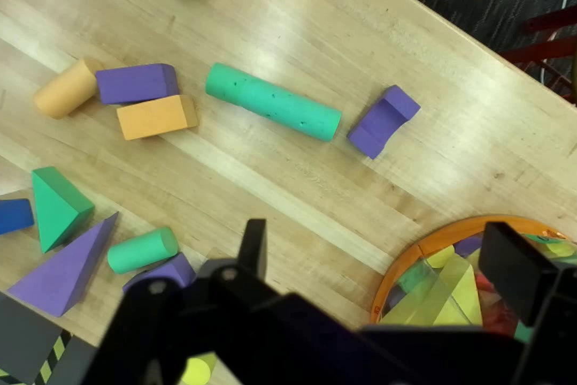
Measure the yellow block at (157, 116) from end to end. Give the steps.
True size ≈ 8.5 cm
Edges: (120, 124), (194, 109)
Apparent size = sqrt((194 - 120)^2 + (124 - 109)^2) = 76 px
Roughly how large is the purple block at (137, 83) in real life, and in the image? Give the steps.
True size ≈ 8.5 cm
Edges: (99, 88), (176, 79)
Apparent size = sqrt((176 - 99)^2 + (88 - 79)^2) = 78 px
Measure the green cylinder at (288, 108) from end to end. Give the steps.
True size ≈ 15.5 cm
Edges: (208, 76), (336, 128)
Apparent size = sqrt((336 - 208)^2 + (128 - 76)^2) = 138 px
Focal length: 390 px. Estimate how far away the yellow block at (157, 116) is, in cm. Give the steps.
Depth = focal length * true size / apparent size = 390 * 8.5 / 76 = 43.6 cm
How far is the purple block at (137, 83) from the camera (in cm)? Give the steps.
Depth = focal length * true size / apparent size = 390 * 8.5 / 78 = 42.5 cm
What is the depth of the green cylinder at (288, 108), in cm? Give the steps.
Depth = focal length * true size / apparent size = 390 * 15.5 / 138 = 43.8 cm
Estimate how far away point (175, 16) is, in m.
0.456
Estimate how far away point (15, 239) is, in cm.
52.0
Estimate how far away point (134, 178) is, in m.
0.495
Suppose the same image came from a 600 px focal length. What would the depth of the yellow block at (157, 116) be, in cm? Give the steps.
Depth = focal length * true size / apparent size = 600 * 8.5 / 76 = 67.1 cm
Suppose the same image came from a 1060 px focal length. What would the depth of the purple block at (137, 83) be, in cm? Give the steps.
Depth = focal length * true size / apparent size = 1060 * 8.5 / 78 = 115.5 cm
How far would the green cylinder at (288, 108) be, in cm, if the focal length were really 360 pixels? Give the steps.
Depth = focal length * true size / apparent size = 360 * 15.5 / 138 = 40.4 cm
